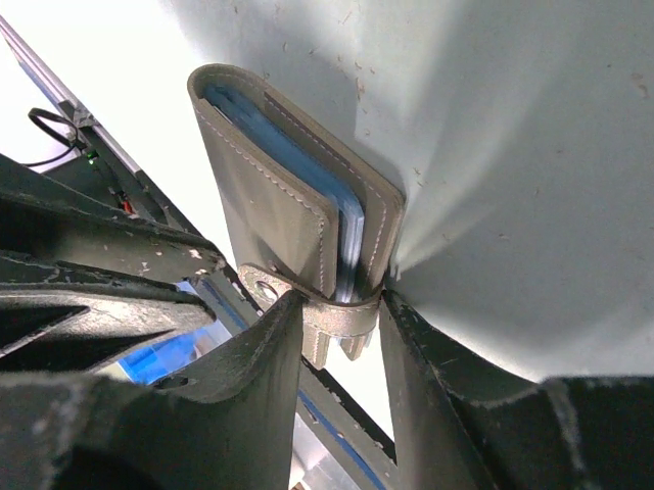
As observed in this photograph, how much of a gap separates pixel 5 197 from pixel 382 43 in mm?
118

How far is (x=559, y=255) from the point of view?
85 millimetres

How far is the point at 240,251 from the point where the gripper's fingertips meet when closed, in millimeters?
49

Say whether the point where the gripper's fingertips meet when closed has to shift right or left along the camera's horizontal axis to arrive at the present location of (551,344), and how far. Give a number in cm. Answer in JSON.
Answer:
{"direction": "right", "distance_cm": 4.7}

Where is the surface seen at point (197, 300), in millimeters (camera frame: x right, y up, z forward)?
(-40, -17, 138)

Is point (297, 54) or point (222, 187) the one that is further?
point (222, 187)

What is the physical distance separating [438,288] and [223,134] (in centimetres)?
7.6

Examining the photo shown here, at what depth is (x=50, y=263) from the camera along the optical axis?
12.6 cm

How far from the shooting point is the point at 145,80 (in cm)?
22.5

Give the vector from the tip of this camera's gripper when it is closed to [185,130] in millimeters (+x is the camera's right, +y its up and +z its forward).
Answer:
(-74, 74, 69)

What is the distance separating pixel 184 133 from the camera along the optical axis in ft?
0.729

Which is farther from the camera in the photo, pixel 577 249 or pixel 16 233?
pixel 16 233

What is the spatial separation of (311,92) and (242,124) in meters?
0.025

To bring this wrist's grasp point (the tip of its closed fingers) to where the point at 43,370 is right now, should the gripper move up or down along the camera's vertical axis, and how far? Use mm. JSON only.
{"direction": "down", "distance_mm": 25}

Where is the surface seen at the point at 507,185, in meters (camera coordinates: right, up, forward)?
(0.036, 0.012, 0.085)

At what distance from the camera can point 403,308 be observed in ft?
0.394

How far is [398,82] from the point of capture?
0.093 meters

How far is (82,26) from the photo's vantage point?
263 mm

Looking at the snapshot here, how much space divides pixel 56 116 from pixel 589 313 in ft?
1.491

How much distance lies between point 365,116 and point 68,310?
102mm

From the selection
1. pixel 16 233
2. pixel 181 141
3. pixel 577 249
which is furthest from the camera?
pixel 181 141

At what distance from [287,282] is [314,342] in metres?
0.035

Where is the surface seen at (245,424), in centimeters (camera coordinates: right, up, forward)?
(-1.2, -2.6, 6.4)

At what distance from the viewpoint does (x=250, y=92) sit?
0.137 metres

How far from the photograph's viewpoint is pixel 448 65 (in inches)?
3.22

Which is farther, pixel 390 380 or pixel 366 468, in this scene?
pixel 366 468

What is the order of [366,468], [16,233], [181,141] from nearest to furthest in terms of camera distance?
[16,233] < [181,141] < [366,468]
